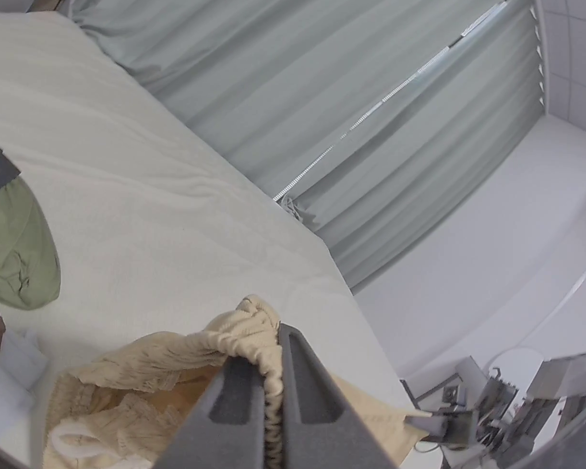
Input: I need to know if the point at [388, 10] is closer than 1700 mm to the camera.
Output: Yes
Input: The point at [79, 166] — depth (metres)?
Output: About 0.328 m
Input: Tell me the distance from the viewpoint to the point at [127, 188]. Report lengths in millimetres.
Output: About 419 mm
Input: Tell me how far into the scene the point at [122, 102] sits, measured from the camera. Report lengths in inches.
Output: About 23.2 in
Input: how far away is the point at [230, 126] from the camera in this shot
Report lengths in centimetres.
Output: About 108.4 cm
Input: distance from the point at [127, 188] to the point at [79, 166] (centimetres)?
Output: About 10.5 cm
